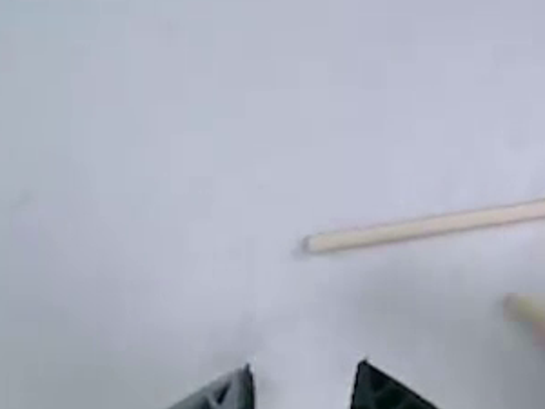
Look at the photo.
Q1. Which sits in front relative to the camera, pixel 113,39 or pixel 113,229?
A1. Between pixel 113,229 and pixel 113,39, the nearer to the camera turns out to be pixel 113,229.

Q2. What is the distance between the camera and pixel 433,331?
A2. From where the picture was taken, pixel 433,331 is about 24.2cm away.

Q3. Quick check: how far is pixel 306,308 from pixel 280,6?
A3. Measured point to point, pixel 306,308 and pixel 280,6 are 14.7cm apart.

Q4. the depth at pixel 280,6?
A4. The picture puts pixel 280,6 at a depth of 34.7cm.

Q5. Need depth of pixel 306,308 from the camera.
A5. The range from the camera to pixel 306,308 is 25.5cm.

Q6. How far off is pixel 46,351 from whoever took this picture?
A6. The camera is separated from pixel 46,351 by 26.5cm.

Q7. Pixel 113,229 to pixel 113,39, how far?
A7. The direct distance between pixel 113,229 and pixel 113,39 works out to 10.2cm.

